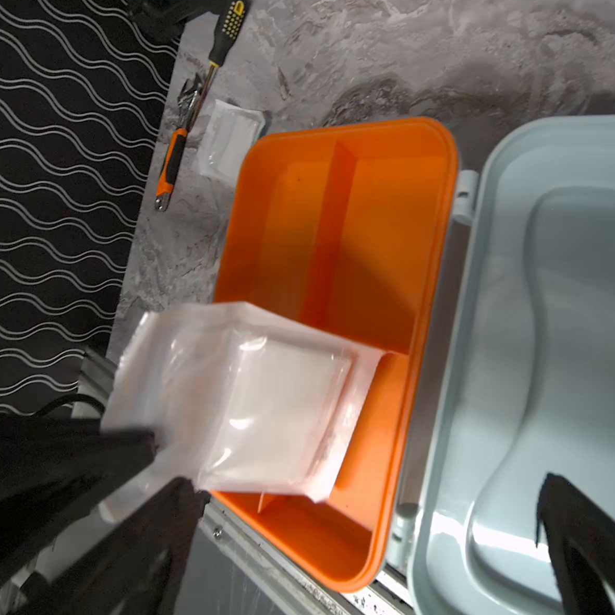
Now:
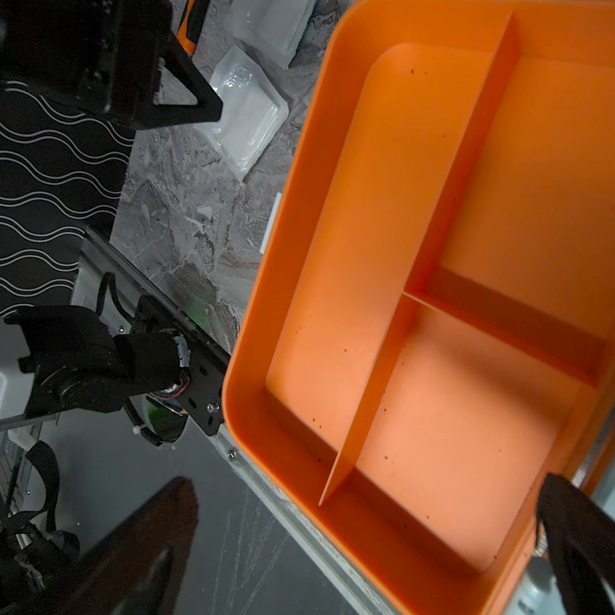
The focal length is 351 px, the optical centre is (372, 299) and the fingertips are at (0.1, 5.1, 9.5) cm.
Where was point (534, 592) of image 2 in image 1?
[401, 522]
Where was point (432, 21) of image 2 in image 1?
[300, 150]
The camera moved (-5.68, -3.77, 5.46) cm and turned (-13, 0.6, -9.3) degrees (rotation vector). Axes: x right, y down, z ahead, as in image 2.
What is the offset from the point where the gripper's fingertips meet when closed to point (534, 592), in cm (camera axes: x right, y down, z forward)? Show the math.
Same point in image 1: (401, 522)
Lens distortion: small
With the camera's turn undone = (401, 522) rotated by (13, -0.6, 9.3) degrees = (368, 424)
Disparity in y = 424 - 592 = -168 px
Pixels from centre = 424 - 299 = 125 px
Depth = (focal length * move down - pixels from centre * move ahead) / disparity = (351 * (-3.77) - 125 * 5.46) / (-168) = (-1323.27 - 682.5) / (-168) = -2005.77 / (-168) = 11.9 cm
Right of the camera ~ 5.6 cm
Down from the camera ~ 9.3 cm
Offset = (right, down, depth) - fingertips = (5.6, 9.3, 11.9) - (0.1, 5.1, 9.5) = (5.5, 4.2, 2.4) cm
Between the fingers? no
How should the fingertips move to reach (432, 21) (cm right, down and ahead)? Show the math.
Same point in image 1: (300, 150)
Lens distortion: small
With the camera's turn undone = (300, 150) rotated by (13, -0.6, 9.3) degrees = (321, 32)
Disparity in x = 321 - 432 = -111 px
Pixels from centre = 321 - 372 = -51 px
Depth = (focal length * move right - pixels from centre * move ahead) / disparity = (351 * (-5.68) - (-51) * 5.46) / (-111) = (-1993.68 - (-278.46)) / (-111) = -1715.22 / (-111) = 15.5 cm
Right of the camera ~ 2.7 cm
Down from the camera ~ -11.5 cm
Offset = (right, down, depth) - fingertips = (2.7, -11.5, 15.5) - (0.1, 5.1, 9.5) = (2.6, -16.6, 6.0) cm
Between the fingers? no
